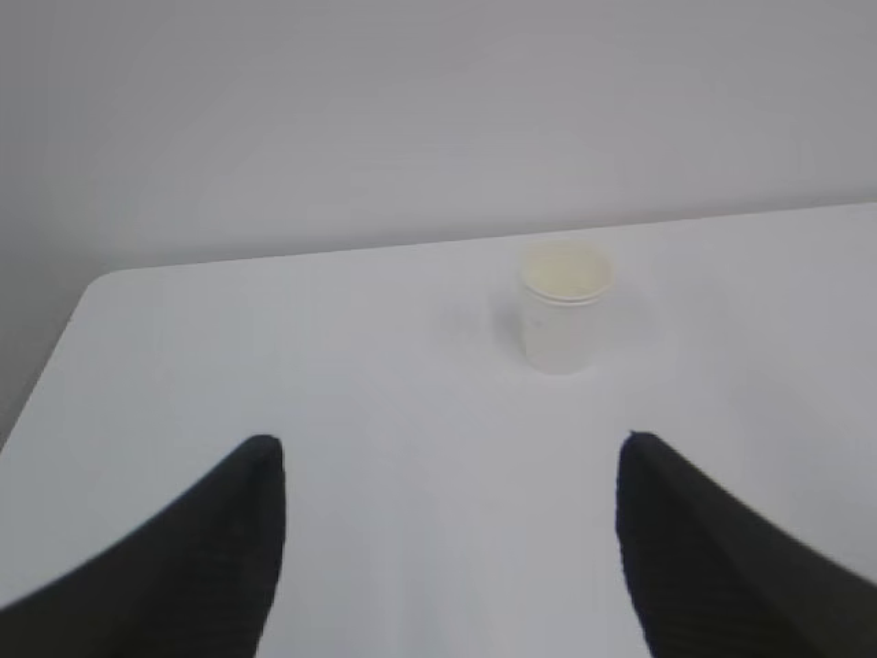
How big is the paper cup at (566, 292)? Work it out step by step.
True span ≈ 10.2 cm
Opposite edges: (566, 240), (566, 373)
Span in pixels = 373 - 240 = 133 px
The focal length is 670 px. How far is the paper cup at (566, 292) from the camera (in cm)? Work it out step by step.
Depth = focal length · true span / span in pixels = 670 · 10.2 / 133 = 51.4 cm
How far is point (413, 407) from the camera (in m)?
0.51
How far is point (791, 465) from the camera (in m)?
0.45
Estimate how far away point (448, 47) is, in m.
0.55
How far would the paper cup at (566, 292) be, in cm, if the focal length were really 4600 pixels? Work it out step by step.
Depth = focal length · true span / span in pixels = 4600 · 10.2 / 133 = 352.8 cm
